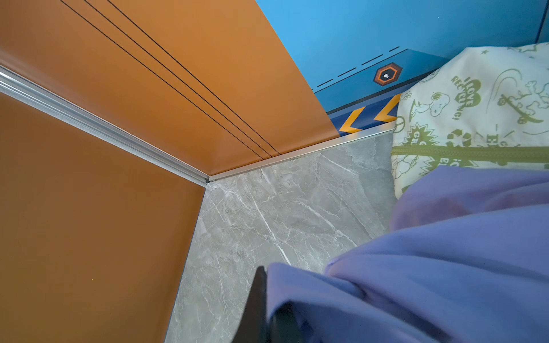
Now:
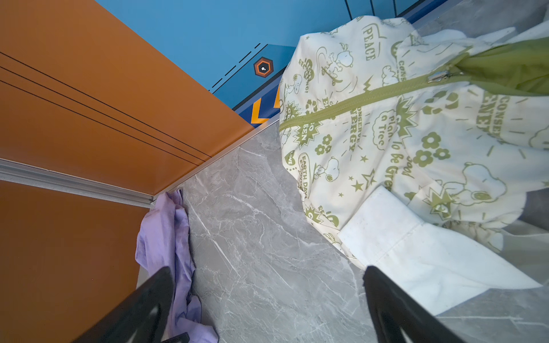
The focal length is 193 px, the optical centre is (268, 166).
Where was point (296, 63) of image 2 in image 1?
[446, 79]
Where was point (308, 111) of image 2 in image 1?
[451, 142]
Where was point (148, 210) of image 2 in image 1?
[205, 190]
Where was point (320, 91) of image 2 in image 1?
[485, 124]
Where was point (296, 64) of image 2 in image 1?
[445, 80]
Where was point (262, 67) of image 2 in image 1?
[385, 74]
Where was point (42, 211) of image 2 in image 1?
[121, 172]
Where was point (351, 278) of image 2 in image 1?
out of view
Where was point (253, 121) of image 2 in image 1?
[343, 128]
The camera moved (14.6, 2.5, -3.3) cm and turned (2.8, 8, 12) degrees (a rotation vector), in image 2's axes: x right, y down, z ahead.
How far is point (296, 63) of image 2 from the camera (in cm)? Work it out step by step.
Match in image 1: (446, 79)
Lens distortion: small, but non-square pixels can throw off triangulation
Depth ~ 36.9 cm
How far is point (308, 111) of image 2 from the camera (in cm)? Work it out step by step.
Match in image 1: (451, 142)
Lens distortion: small
With the camera's turn undone = (451, 142) rotated by (-2.8, -8, -12) degrees = (398, 123)
Parallax in x = 398 - 308 = 90 px
Pixels from centre = 398 - 268 = 130 px
Depth = (focal length * move right - pixels from centre * move ahead) / parallax = (193 * 14.6 - 130 * (-3.3)) / 90 = (2817.8 - (-429)) / 90 = 3246.8 / 90 = 36.1 cm
